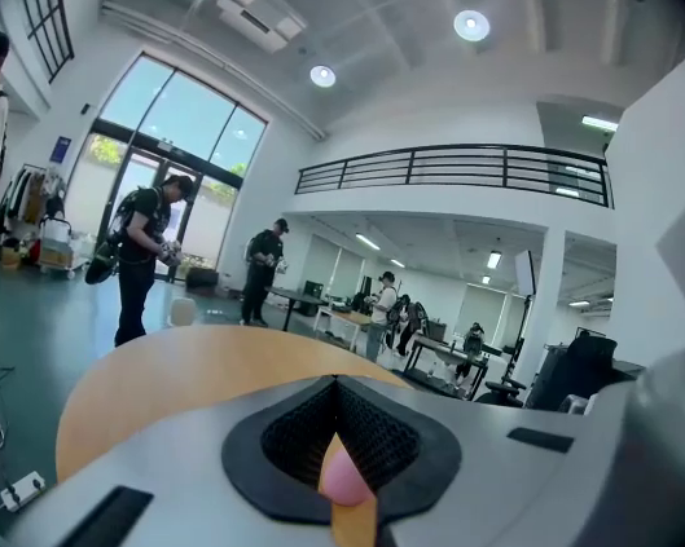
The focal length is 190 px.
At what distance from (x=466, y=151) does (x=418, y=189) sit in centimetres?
93.6

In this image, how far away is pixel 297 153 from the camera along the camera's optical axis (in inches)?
163.05

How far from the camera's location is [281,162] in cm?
393.2

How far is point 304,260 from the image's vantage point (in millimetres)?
5083

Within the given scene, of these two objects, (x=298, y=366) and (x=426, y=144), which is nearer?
(x=298, y=366)

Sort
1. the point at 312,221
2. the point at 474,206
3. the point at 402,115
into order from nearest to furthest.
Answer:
1. the point at 474,206
2. the point at 402,115
3. the point at 312,221

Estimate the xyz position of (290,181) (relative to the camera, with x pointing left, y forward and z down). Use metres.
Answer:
(1.181, 4.208, -2.139)

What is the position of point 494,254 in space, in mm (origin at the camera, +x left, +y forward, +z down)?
(-2415, 2697, -325)

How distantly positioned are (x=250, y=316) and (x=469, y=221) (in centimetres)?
329.6

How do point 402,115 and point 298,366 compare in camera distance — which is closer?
point 298,366

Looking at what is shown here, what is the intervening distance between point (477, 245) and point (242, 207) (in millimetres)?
4513

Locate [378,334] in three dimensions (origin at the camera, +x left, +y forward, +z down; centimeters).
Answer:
(-57.8, 298.5, 96.2)

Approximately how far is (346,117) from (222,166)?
9.502 ft

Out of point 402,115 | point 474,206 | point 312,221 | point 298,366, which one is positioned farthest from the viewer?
point 312,221

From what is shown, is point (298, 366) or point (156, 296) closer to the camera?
point (298, 366)

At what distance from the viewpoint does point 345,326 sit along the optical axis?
4195 millimetres

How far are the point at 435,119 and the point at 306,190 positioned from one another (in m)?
2.89

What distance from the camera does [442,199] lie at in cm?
233.7

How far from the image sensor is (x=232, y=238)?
3.56 meters

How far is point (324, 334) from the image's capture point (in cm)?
367.0

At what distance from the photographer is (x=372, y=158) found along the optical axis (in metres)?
3.25

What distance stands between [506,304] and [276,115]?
7447mm

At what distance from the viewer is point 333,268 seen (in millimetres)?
5974
